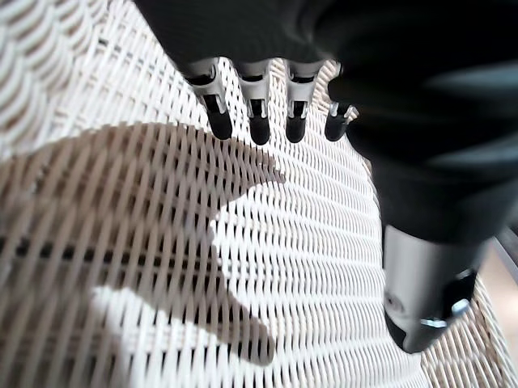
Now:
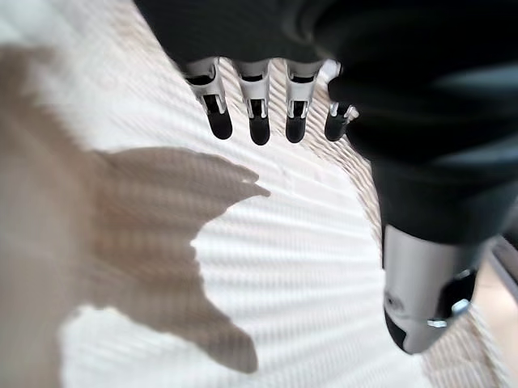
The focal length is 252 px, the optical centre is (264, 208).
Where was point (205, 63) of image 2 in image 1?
on the gripper
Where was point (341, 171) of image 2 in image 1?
hidden
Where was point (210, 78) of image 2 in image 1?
on the gripper
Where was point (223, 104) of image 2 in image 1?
on the gripper
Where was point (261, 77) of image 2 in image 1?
on the gripper
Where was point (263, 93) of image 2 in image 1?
on the gripper
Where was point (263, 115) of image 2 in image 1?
on the gripper
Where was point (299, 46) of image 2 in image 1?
on the gripper
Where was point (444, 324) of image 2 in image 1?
on the gripper
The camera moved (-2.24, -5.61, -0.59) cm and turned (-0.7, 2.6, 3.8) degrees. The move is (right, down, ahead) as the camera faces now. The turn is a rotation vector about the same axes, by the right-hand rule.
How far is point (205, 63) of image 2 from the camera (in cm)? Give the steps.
Same point in image 1: it moves with the camera, so can't triangulate
Depth: about 10.0 cm
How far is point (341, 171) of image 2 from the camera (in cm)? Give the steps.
Same point in image 1: hidden, so can't triangulate
Depth: about 30.3 cm
